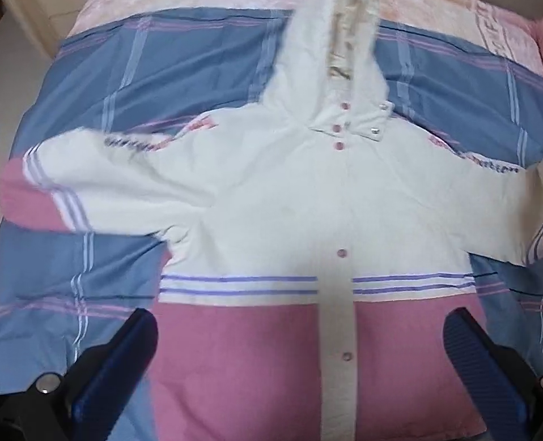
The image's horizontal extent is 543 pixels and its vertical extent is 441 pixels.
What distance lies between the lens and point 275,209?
0.558m

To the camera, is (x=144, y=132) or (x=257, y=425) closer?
(x=257, y=425)

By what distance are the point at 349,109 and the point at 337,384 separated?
0.457 meters

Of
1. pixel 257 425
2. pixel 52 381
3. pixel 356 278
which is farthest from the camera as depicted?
pixel 356 278

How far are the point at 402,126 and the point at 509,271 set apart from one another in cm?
34.9

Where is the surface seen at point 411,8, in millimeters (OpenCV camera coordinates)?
(361, -565, 746)

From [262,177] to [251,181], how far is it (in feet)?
0.063

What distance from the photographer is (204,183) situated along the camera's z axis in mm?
552

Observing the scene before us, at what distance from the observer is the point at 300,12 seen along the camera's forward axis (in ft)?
1.883

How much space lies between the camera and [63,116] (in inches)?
24.67

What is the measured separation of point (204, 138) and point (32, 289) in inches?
16.61

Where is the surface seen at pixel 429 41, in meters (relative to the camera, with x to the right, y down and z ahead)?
(0.379, -0.439, 0.708)

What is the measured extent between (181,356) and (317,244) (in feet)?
0.900

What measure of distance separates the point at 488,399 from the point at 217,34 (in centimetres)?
77.4

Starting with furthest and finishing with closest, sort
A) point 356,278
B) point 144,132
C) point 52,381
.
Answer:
1. point 144,132
2. point 356,278
3. point 52,381

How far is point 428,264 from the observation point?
0.539m

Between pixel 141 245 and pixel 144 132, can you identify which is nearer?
pixel 141 245

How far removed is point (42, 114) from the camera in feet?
2.060

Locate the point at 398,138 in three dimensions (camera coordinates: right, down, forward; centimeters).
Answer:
(23.3, -15.0, 60.0)

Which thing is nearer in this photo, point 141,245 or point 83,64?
point 141,245

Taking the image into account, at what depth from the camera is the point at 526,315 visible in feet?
1.690

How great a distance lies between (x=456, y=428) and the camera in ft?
1.486

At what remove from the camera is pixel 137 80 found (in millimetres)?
641
